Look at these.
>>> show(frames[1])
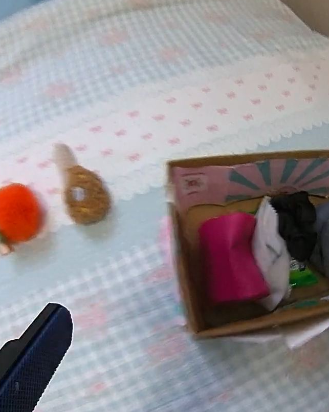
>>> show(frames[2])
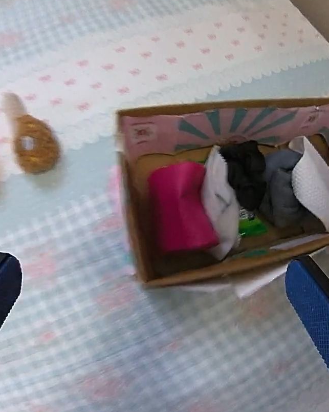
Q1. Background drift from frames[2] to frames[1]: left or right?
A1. Right.

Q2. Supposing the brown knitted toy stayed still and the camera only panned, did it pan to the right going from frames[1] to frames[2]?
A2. Yes.

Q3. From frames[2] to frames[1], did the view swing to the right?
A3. No.

